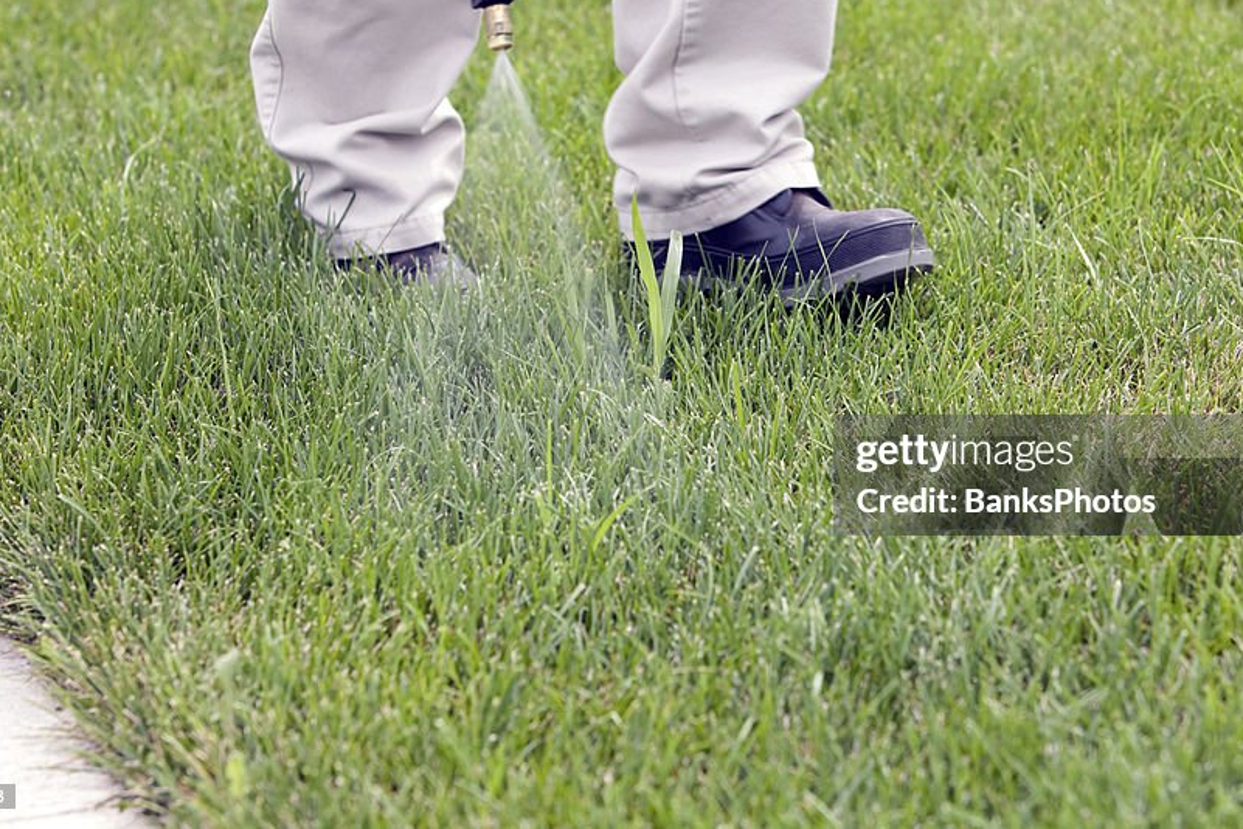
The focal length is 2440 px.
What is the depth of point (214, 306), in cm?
235.6
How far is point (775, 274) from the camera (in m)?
2.351
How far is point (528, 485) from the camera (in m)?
2.092
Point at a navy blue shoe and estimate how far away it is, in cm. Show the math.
Location: (807, 249)
Opposite edges: (652, 249), (931, 249)
Span in the image = 931 - 652 = 279 px
True span ~ 26.7 cm
Depth = focal length * true span / span in the image = 2440 * 26.7 / 279 = 233.5 cm
